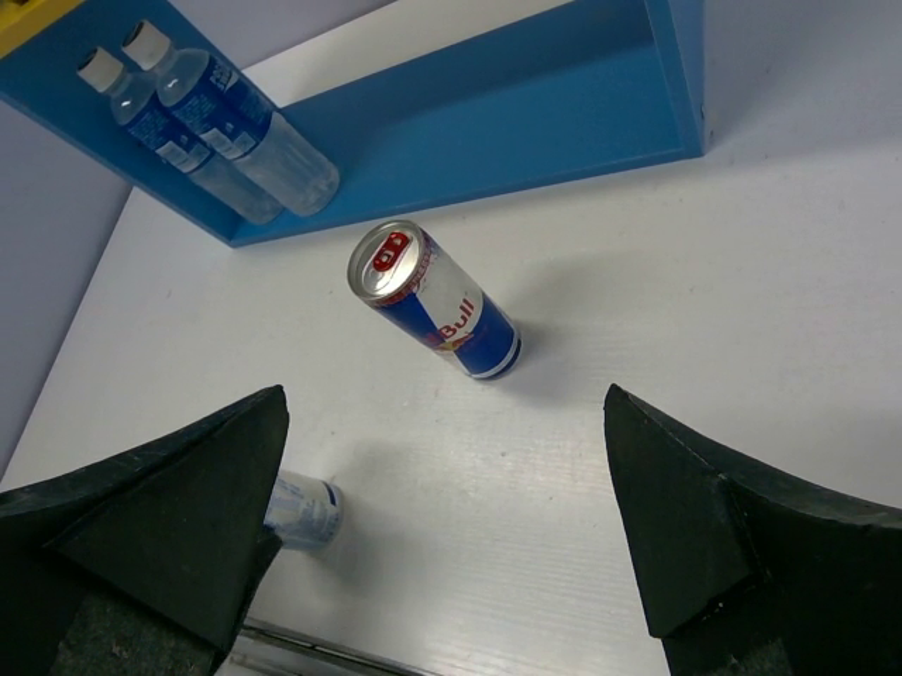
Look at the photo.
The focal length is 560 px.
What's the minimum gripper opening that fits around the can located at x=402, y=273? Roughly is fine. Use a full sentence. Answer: The real width of the can located at x=402, y=273 is roughly 5 centimetres.
